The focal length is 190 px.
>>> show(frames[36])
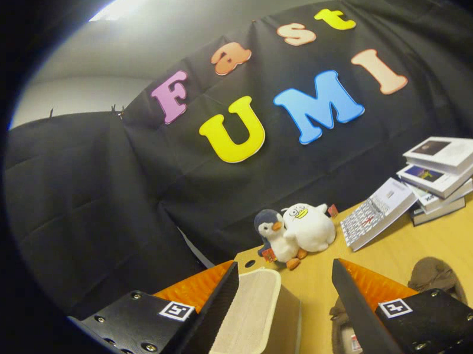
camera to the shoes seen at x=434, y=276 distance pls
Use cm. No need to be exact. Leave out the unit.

14

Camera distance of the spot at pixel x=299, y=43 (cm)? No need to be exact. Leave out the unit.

75

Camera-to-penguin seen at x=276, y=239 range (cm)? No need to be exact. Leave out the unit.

59

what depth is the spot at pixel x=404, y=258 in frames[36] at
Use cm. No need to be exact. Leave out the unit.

28

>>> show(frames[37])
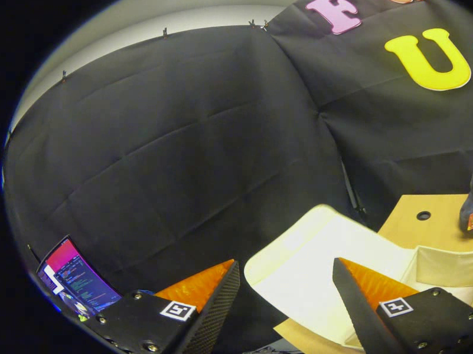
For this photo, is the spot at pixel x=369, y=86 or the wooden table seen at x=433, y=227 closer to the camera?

wooden table seen at x=433, y=227

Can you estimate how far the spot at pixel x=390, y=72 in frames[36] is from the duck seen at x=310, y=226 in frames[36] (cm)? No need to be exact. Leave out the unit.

94

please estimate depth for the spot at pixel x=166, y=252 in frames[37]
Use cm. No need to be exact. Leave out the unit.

68

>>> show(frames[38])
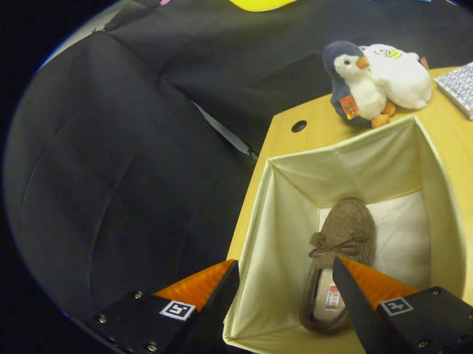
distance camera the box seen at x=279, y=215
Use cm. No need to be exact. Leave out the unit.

24

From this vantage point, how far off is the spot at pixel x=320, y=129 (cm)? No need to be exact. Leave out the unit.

48

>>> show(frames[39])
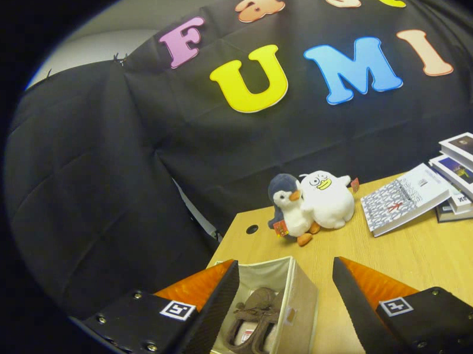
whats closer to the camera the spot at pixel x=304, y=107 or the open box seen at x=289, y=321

open box seen at x=289, y=321

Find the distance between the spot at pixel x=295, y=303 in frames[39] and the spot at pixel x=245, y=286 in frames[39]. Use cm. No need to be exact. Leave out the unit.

22

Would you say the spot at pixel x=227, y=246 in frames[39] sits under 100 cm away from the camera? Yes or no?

Yes.

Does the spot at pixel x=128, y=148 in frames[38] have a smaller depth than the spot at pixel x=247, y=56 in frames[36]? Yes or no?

Yes.

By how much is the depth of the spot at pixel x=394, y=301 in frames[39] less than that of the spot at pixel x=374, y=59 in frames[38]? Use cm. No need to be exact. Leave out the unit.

20

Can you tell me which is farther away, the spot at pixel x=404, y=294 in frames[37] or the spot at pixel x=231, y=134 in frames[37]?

spot at pixel x=231, y=134 in frames[37]

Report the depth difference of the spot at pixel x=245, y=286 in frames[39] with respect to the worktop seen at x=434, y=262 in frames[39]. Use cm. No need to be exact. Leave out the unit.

22

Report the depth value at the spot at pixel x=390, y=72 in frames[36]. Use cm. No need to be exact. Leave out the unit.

59

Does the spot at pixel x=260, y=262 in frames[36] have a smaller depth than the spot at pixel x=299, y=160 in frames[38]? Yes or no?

No.

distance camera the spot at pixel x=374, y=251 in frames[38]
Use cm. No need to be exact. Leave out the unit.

21

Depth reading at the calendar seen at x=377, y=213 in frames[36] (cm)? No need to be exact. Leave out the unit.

44

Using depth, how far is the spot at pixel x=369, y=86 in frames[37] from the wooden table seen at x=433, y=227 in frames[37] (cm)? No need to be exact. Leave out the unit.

72

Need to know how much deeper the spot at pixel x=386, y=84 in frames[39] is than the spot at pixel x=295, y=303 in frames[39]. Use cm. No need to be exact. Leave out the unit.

28

